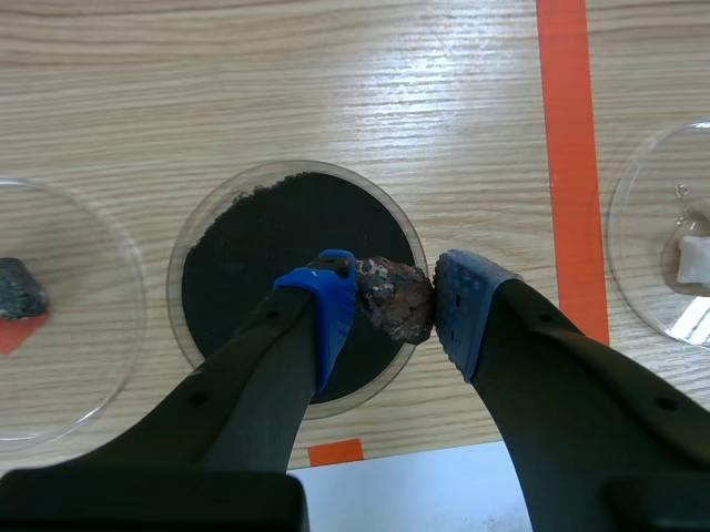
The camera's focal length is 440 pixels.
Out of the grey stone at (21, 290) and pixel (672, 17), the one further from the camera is pixel (672, 17).
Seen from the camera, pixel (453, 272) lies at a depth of 13.2 cm.
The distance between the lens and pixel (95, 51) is 15.7 cm.
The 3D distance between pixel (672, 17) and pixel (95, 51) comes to 22.6 cm.
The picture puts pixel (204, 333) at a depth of 15.8 cm.
